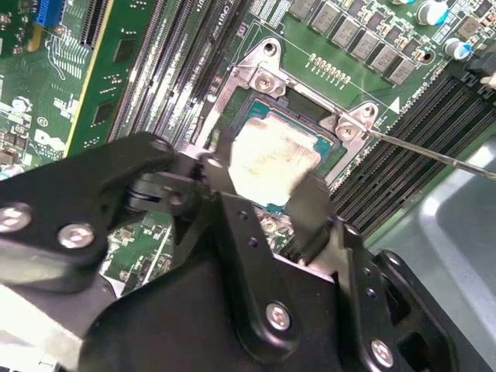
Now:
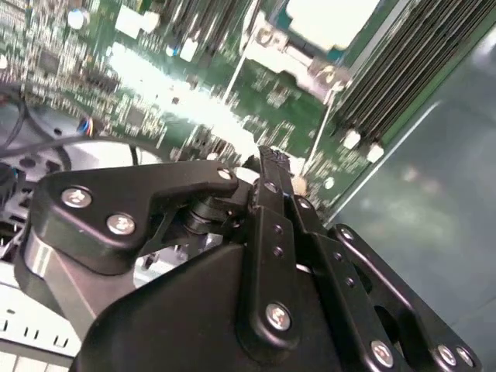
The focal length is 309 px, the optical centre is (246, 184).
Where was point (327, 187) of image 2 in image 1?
hidden
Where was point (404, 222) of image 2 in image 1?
hidden
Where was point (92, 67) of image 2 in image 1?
hidden
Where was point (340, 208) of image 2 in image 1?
hidden
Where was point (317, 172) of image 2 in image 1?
hidden
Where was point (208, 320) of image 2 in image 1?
on the gripper
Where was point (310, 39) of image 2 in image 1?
[244, 198]
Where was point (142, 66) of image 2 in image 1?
hidden
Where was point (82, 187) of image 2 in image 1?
on the gripper
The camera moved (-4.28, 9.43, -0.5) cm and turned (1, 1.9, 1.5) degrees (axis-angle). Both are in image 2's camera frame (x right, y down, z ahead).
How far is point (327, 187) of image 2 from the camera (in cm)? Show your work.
Match in image 1: hidden, so can't triangulate
Estimated depth ≈ 23.8 cm
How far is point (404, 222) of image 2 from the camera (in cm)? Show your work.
Match in image 1: hidden, so can't triangulate
Estimated depth ≈ 23.6 cm
